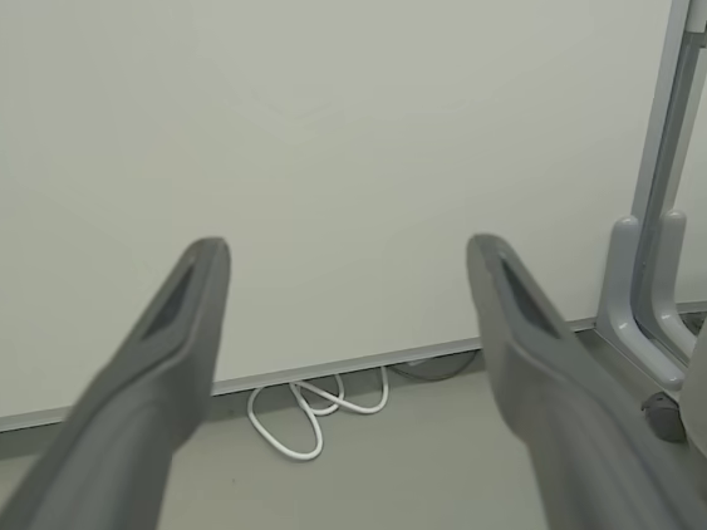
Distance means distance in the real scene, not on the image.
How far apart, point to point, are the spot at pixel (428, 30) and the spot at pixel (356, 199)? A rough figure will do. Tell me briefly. Close to 21 cm.
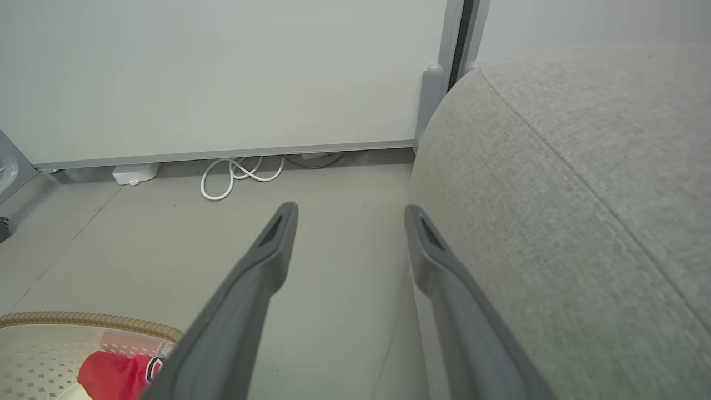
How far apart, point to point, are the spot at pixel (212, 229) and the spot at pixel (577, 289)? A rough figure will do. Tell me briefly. Close to 58 cm.
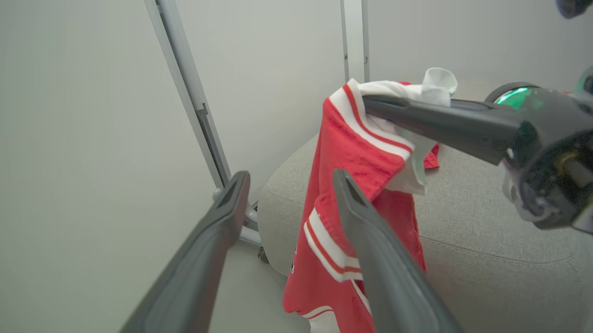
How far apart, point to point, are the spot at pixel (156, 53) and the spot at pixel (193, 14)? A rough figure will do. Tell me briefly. Close to 16 cm.
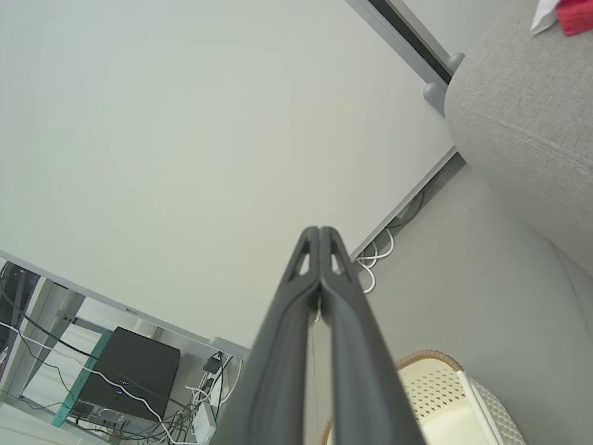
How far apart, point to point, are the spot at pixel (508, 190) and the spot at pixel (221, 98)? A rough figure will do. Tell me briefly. Close to 57 cm.
